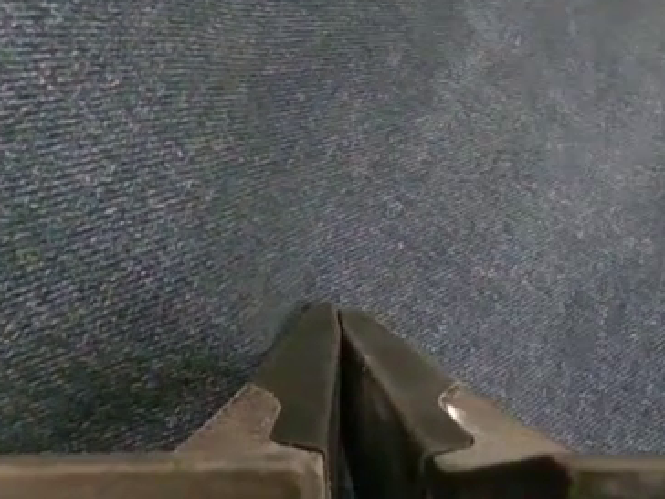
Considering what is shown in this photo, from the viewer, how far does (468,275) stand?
0.393 ft

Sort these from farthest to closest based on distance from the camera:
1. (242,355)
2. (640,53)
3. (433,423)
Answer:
(640,53), (242,355), (433,423)

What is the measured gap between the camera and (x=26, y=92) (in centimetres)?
7.9

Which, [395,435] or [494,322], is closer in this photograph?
[395,435]

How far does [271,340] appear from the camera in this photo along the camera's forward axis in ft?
0.322

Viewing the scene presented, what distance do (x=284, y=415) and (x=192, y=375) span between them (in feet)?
0.090

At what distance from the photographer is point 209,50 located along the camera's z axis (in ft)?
0.319

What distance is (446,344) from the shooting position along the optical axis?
0.378 ft

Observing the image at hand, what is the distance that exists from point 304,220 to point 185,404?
3.7 cm

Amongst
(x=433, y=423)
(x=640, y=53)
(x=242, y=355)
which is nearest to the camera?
(x=433, y=423)

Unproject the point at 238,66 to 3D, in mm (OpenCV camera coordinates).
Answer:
(-16, -32, 101)

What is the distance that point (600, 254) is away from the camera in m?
0.140

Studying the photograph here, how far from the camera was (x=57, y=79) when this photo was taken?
8.2 cm

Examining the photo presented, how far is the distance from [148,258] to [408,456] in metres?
0.047

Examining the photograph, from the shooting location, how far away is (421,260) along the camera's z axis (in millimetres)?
114

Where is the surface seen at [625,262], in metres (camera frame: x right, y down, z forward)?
(0.067, 0.003, 0.143)

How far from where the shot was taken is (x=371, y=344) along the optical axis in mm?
89

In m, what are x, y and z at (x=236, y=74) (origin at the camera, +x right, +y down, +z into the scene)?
(-0.017, -0.030, 0.100)

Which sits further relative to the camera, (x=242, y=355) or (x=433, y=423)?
(x=242, y=355)

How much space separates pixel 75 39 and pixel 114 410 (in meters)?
0.055

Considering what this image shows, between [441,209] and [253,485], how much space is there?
91 mm

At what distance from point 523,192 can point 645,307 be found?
4.1 cm
